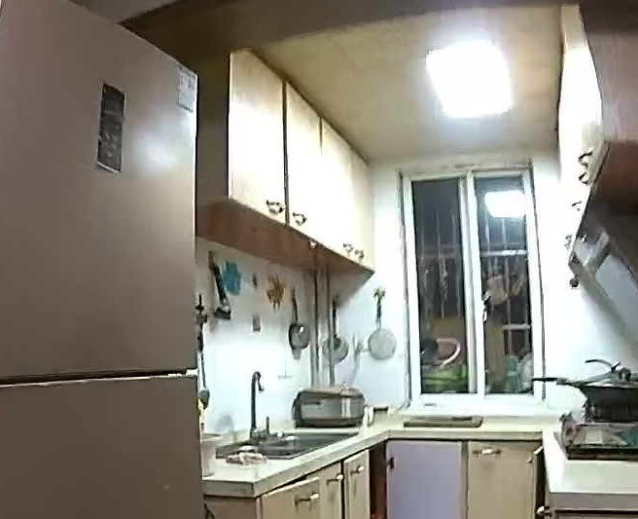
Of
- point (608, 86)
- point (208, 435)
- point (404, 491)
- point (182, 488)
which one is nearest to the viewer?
point (182, 488)

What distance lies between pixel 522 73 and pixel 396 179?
1.30 m

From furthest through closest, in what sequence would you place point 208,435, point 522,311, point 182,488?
point 522,311
point 208,435
point 182,488

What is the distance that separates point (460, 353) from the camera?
3425mm

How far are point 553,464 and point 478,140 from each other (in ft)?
6.79

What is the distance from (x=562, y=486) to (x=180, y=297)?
102.3 centimetres

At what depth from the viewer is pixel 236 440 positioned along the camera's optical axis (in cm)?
243.4

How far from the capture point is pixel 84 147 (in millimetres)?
1006

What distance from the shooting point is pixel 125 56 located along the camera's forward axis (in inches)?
44.33

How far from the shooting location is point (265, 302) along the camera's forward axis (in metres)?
3.02

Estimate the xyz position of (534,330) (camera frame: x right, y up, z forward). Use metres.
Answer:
(1.234, -0.361, 3.287)

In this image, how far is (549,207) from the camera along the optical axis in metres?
3.30

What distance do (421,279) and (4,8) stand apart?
2977 millimetres

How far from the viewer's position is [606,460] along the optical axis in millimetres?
1710

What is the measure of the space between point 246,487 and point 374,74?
1791mm

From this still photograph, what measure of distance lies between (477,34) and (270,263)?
1570 mm

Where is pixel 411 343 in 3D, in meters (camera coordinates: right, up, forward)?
(0.547, -0.485, 3.496)

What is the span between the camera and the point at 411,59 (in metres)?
2.40

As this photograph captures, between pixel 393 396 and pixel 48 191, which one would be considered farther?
pixel 393 396

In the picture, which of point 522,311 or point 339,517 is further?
point 522,311

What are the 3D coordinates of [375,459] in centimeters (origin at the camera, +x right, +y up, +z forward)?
(27.9, -95.7, 277.8)

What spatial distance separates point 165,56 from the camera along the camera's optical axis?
1.25 meters

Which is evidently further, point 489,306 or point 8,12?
point 489,306
